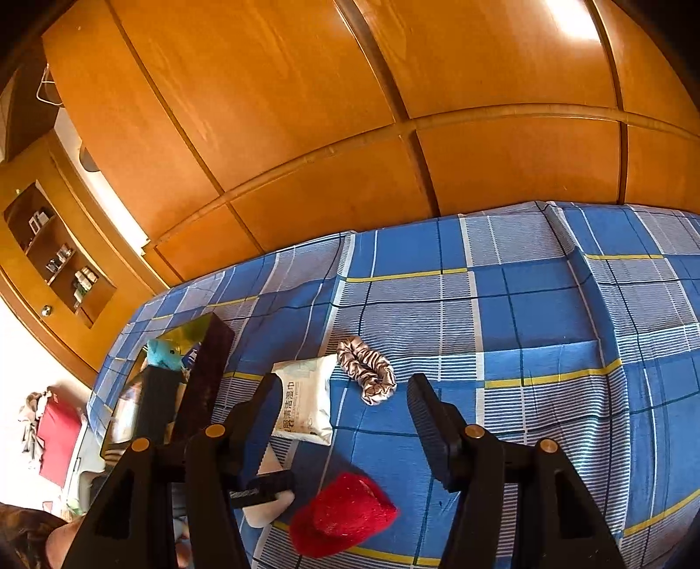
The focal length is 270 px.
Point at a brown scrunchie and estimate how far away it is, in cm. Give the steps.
Location: (361, 362)
Endpoints: (351, 378), (384, 356)
Apparent size = √((384 - 351)² + (378 - 356)²) = 40 px
Actual size ≈ 3.9 cm
Distance = focal length × actual size / apparent size = 270 × 3.9 / 40 = 26.3 cm
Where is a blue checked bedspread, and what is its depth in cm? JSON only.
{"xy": [552, 321], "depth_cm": 21.4}
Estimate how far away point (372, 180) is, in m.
0.405
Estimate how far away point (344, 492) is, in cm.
16.7
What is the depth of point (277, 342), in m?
0.351
